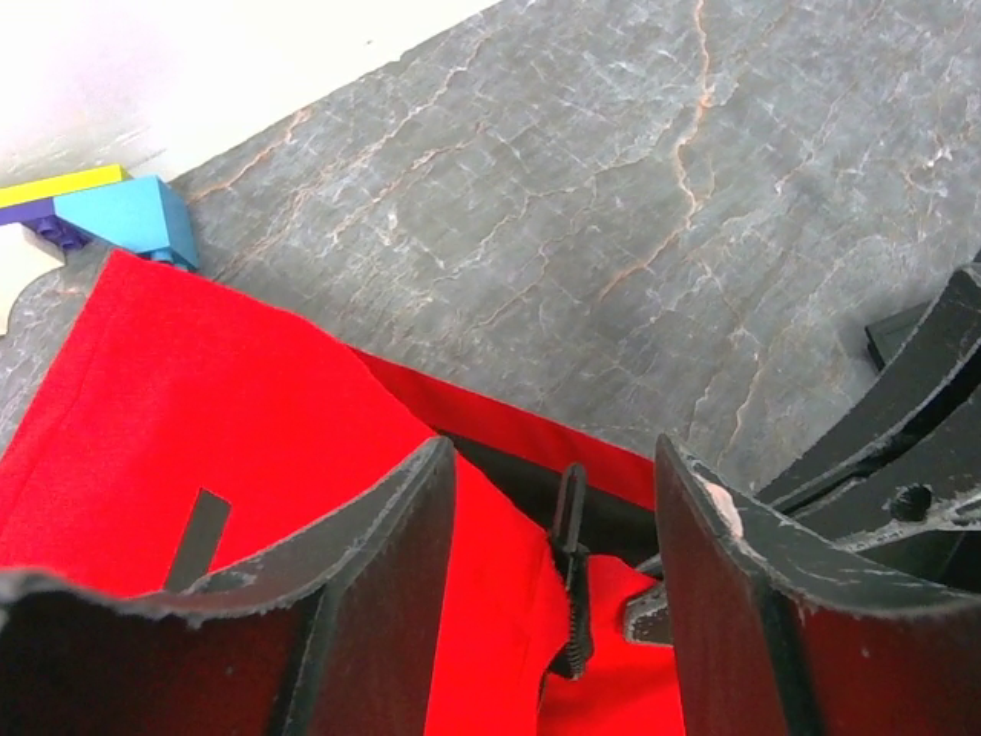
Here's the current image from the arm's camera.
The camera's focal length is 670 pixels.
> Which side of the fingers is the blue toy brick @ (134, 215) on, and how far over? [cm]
Left: 20.0 cm.
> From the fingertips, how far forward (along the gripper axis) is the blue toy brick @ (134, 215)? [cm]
Roughly 17.5 cm.
